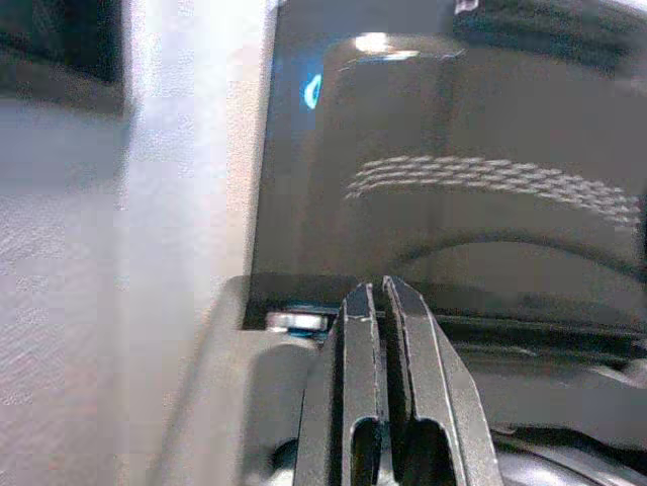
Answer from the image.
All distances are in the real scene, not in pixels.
Question: How far does point (x=68, y=159) sit from point (x=466, y=381)? A rough figure will do.
Answer: 37 cm

Question: Is point (x=289, y=27) more remote from the camera than point (x=193, y=235)? Answer yes or no.
Answer: No

Question: Can you tell how far point (x=544, y=237) is from the camera? A rough figure will do.
Answer: 38 cm

Question: Which one is deeper in the image, point (x=466, y=381) or point (x=506, y=424)?
Answer: Point (x=506, y=424)

Question: distance camera point (x=68, y=159)
A rough figure will do.
Answer: 34 cm

Question: Point (x=523, y=146) is less than 10 cm from camera, true? Answer yes or no.
Answer: No

Question: Roughly how far is point (x=193, y=235) from point (x=523, y=146) in the actual scene? A rough figure will do.
Answer: 36 cm

